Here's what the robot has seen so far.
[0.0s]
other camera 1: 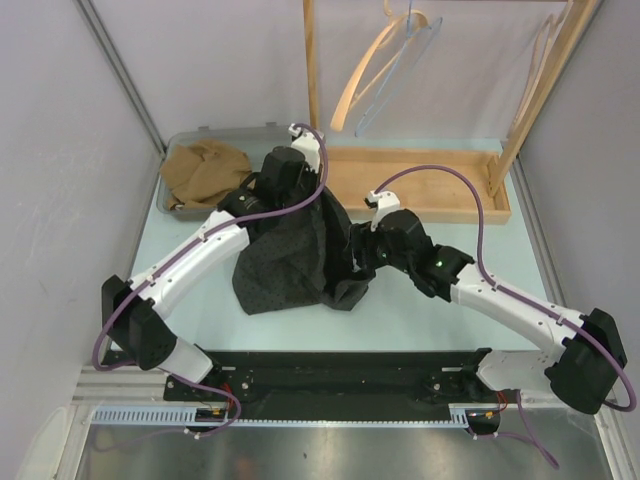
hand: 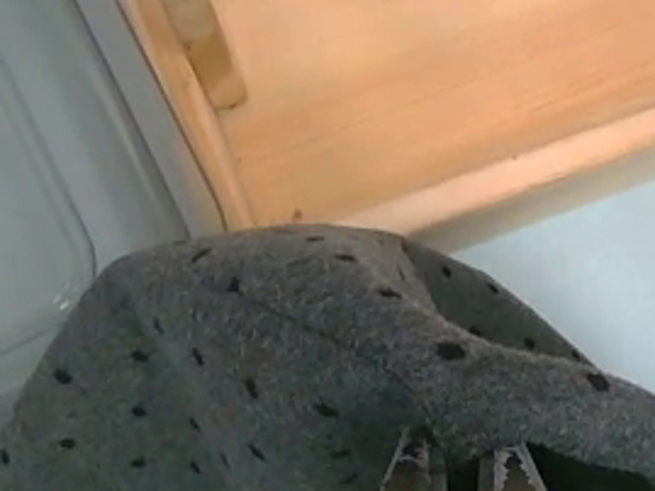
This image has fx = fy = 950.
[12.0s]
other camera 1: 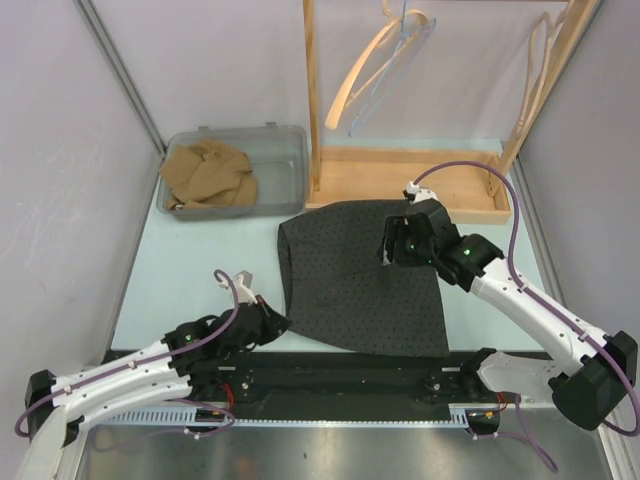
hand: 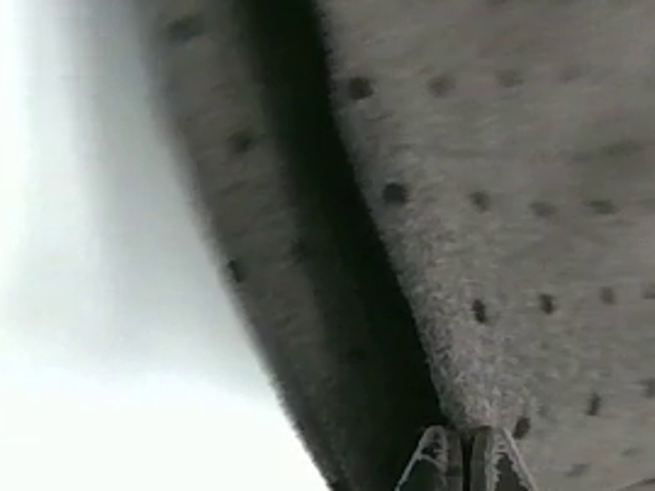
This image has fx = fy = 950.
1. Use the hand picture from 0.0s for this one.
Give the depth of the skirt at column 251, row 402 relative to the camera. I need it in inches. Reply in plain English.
The distance between the lens and the skirt at column 251, row 402 is 6.6 inches.
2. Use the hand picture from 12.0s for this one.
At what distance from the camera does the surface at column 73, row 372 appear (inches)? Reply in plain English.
Seen from the camera, the surface at column 73, row 372 lies at a depth of 7.6 inches.
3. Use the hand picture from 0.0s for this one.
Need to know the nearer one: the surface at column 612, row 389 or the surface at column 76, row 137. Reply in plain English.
Between the surface at column 76, row 137 and the surface at column 612, row 389, the nearer to the camera turns out to be the surface at column 612, row 389.
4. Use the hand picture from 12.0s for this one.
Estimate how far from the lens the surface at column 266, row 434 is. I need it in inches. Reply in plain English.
From the lens, the surface at column 266, row 434 is about 8.6 inches away.
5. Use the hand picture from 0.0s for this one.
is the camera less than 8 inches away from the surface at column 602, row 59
no
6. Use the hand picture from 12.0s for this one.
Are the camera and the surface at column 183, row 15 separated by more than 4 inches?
yes
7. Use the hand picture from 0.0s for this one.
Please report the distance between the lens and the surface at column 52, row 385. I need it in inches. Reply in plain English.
By my estimate, the surface at column 52, row 385 is 7.0 inches from the camera.
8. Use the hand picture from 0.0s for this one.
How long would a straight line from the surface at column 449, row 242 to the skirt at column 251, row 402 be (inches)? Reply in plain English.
The direct distance between the surface at column 449, row 242 and the skirt at column 251, row 402 works out to 9.4 inches.
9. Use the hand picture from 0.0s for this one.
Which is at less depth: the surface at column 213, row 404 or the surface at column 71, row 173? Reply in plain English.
Between the surface at column 213, row 404 and the surface at column 71, row 173, the lens is nearest to the surface at column 213, row 404.
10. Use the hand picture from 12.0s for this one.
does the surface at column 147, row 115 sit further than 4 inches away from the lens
yes
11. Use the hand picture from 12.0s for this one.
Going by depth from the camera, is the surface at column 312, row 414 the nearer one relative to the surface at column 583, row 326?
yes
